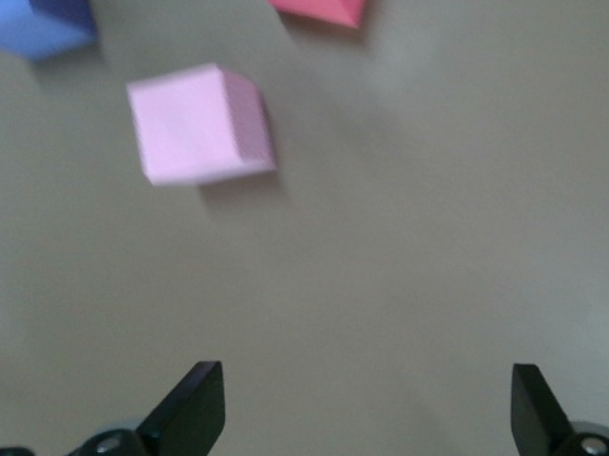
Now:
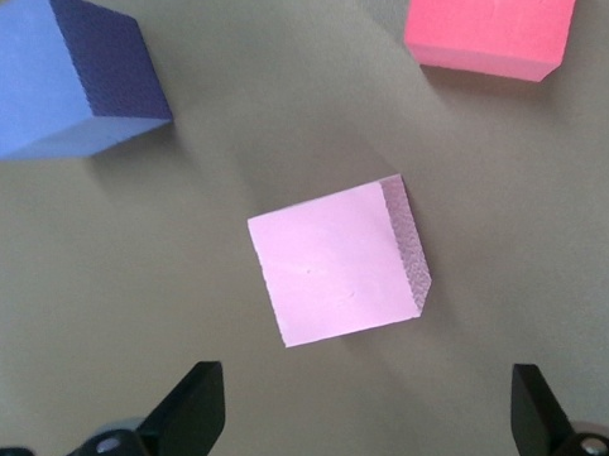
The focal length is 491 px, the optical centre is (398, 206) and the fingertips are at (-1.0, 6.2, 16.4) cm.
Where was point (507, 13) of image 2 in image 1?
out of view
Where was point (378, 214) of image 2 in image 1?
[215, 87]
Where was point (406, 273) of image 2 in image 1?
[233, 132]
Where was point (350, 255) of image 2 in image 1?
[196, 116]
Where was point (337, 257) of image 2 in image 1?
[187, 117]
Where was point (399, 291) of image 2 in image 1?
[226, 142]
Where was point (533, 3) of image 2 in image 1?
out of view
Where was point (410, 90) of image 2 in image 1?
[266, 26]
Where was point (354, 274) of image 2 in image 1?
[197, 129]
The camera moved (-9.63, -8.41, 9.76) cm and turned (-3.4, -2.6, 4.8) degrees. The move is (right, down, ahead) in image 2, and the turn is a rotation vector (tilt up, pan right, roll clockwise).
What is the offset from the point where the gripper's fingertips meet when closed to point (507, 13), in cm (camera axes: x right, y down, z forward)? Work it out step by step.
Match in image 1: out of view, so can't triangulate
Depth ≈ 18.5 cm
Right of the camera = (x − centre x) × depth ÷ focal length = (507 − 398) × 18.5 ÷ 491 = 4.1 cm
Down from the camera = (y − centre y) × depth ÷ focal length = (13 − 206) × 18.5 ÷ 491 = -7.3 cm
From the fingertips = (right, down, depth) − fingertips = (4.1, -7.3, 18.5) − (-1.0, 6.2, 16.4) = (5.1, -13.5, 2.1) cm
If I closed now, would that point be between the fingertips? no
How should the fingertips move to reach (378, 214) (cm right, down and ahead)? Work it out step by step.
Match in image 1: (215, 87)
Lens distortion: small
With the camera's turn undone = (215, 87) rotated by (3.4, 2.6, -4.8) degrees = (227, 73)
Shift in x = 227 − 378 = -151 px
Pixels from centre = 227 − 398 = -171 px
Depth = (focal length × move right − pixels from centre × move ahead) ÷ shift = (491 × (-9.63) − (-171) × 9.76) ÷ (-151) = (-4728.33 − (-1668.96)) ÷ (-151) = -3059.37 ÷ (-151) = 20.3 cm
Right of the camera = (x − centre x) × depth ÷ focal length = (378 − 398) × 20.3 ÷ 491 = -0.8 cm
Down from the camera = (y − centre y) × depth ÷ focal length = (214 − 206) × 20.3 ÷ 491 = 0.3 cm
From the fingertips = (right, down, depth) − fingertips = (-0.8, 0.3, 20.3) − (-1.0, 6.2, 16.4) = (0.2, -5.9, 3.9) cm
If I closed now, would that point be between the fingertips? no
